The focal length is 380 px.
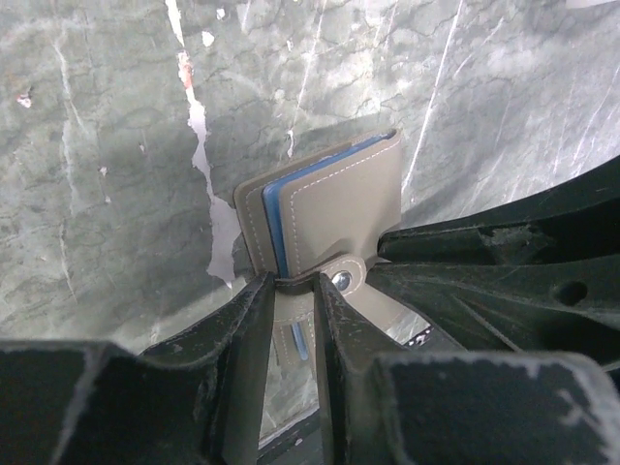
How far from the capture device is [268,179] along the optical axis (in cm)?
14.4

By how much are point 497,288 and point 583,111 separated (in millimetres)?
263

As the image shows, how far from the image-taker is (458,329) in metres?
0.163

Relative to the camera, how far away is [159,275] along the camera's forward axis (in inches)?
5.41

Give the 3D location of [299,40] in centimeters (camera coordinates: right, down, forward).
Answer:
(-0.3, -7.1, 13.7)

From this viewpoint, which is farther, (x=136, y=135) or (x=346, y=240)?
(x=346, y=240)

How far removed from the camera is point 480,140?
229 mm

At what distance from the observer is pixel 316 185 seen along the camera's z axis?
0.139 meters

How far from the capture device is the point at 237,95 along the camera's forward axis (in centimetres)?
13.1

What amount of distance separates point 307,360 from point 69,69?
16.6cm

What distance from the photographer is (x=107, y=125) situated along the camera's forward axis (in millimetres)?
111

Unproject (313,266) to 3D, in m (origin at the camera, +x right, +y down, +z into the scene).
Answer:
(0.002, 0.013, 0.154)

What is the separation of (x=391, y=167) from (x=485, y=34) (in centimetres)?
9.9

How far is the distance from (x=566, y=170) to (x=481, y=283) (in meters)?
0.261

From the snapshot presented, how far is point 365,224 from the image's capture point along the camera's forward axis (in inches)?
6.65

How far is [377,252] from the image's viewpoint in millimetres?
183

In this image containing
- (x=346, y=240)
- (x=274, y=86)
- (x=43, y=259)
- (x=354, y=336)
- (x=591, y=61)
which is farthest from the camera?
(x=591, y=61)

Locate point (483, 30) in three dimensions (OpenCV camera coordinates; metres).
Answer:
(0.091, -0.106, 0.195)

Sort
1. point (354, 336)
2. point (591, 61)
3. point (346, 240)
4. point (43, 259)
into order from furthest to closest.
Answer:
point (591, 61) > point (346, 240) > point (43, 259) > point (354, 336)

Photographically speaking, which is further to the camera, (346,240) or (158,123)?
(346,240)

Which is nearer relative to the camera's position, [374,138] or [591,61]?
[374,138]

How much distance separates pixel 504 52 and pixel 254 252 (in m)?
0.182

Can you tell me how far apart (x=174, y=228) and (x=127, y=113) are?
0.041 meters
